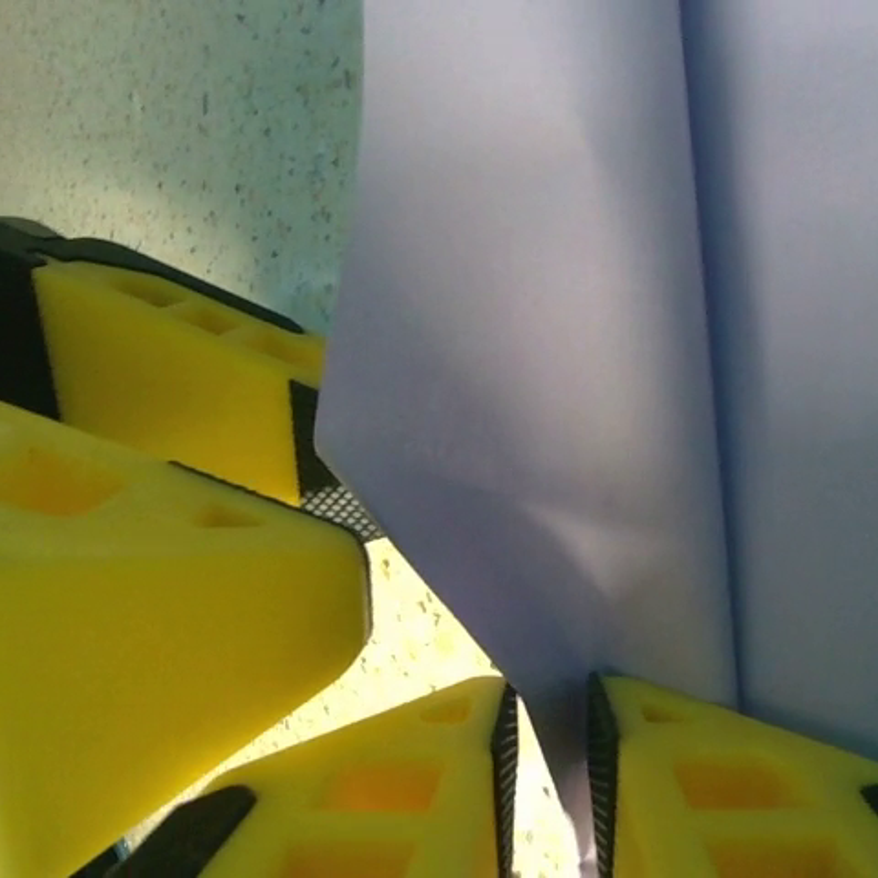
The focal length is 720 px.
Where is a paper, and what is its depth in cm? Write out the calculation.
Position in the image: (514, 416)
Endpoints: (319, 431), (709, 397)
Size in the image = √((709 − 319)² + (431 − 397)²) = 391 px
True size ≈ 4.7 cm
Distance = focal length × true size ÷ size in the image = 720 × 4.7 ÷ 391 = 8.7 cm
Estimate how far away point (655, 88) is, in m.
0.08
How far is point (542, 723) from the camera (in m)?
0.09
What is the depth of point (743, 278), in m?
0.08
